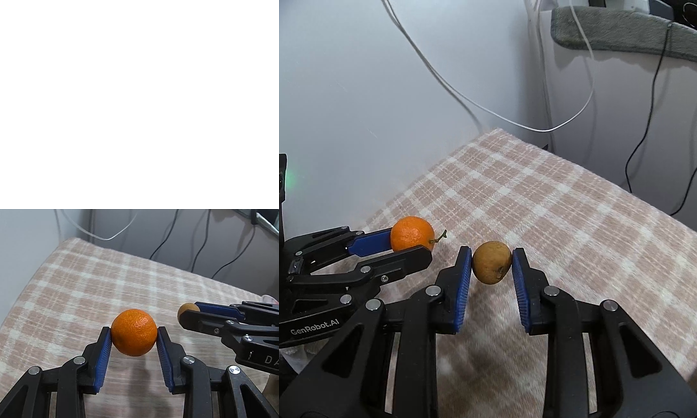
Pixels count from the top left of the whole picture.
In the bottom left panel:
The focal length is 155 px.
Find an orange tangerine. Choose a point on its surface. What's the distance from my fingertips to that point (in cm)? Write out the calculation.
Where the fingertips would meet: pixel (134, 331), depth ~ 13.1 cm
Orange tangerine: pixel (134, 332), depth ~ 10.3 cm
Forward = object depth - fingertip depth = 10.3 - 13.1 = -2.8 cm
Right of the fingertips ~ 0.0 cm
Down from the fingertips ~ -0.7 cm
Distance = sqrt(forward**2 + right**2 + down**2) = sqrt((-2.8)**2 + 0.0**2 + (-0.7)**2) = 2.9 cm
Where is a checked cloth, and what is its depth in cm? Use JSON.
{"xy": [92, 285], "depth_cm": 20.0}
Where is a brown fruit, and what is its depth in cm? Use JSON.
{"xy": [187, 307], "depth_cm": 14.6}
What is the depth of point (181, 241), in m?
0.432
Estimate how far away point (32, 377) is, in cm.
5.7
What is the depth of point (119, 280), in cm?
21.9
